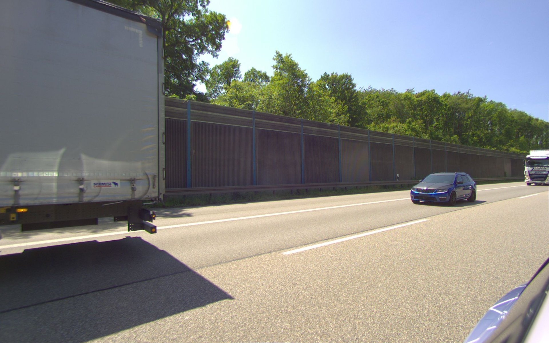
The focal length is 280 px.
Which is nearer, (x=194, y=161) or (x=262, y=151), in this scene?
(x=194, y=161)

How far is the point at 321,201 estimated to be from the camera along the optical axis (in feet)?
45.7

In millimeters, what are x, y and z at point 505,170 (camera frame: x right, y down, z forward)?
(38911, 367, 47154)

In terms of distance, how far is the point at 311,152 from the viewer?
19776mm

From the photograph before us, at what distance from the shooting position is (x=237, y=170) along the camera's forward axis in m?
15.9

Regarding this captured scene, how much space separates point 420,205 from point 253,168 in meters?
8.89

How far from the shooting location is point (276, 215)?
9.62 m

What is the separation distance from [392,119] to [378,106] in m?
4.65

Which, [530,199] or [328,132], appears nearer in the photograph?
[530,199]

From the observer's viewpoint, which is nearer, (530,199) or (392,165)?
(530,199)

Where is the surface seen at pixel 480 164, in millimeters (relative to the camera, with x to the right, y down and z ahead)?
(29907, -503, 40523)

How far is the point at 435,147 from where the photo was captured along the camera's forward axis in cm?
3205

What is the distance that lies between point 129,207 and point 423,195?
494 inches

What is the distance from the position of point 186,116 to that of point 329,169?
11111 mm

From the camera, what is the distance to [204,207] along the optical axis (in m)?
11.8

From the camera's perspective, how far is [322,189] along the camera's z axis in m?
18.4

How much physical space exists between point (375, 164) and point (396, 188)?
107 inches

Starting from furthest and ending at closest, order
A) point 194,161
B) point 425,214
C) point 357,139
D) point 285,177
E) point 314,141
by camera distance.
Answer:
point 357,139, point 314,141, point 285,177, point 194,161, point 425,214

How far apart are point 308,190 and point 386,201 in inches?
216

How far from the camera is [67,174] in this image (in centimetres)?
403

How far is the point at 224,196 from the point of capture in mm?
14667

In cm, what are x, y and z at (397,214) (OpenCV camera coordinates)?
(437, 154, 978)

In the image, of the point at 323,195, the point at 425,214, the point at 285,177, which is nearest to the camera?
the point at 425,214
